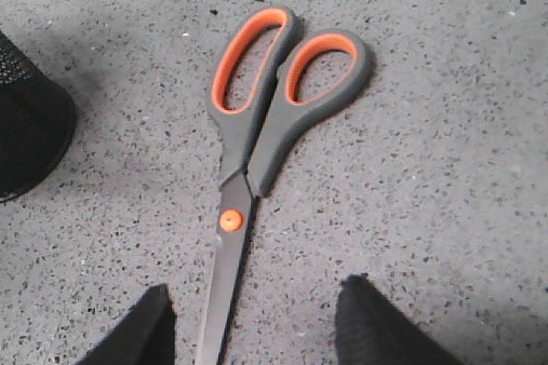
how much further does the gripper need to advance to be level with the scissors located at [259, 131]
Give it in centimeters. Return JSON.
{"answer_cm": 14.6}
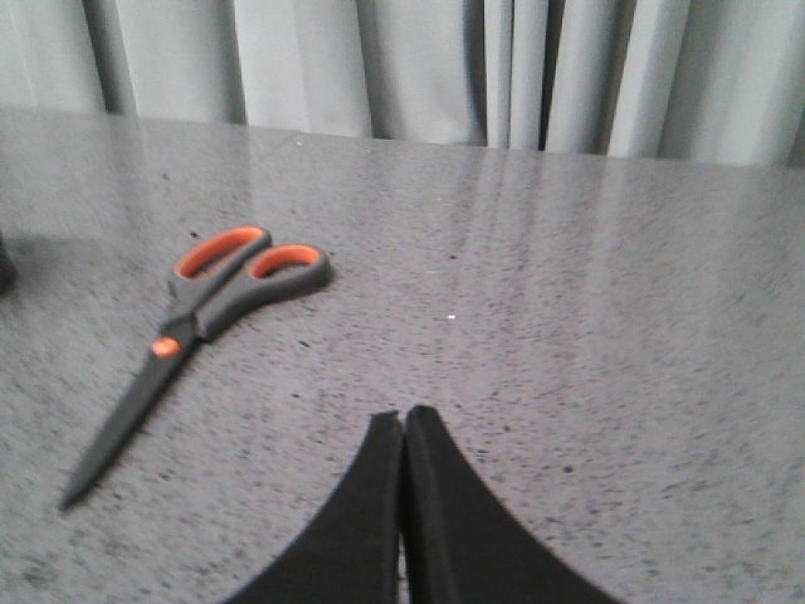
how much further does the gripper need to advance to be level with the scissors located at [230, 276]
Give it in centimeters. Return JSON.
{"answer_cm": 20.4}
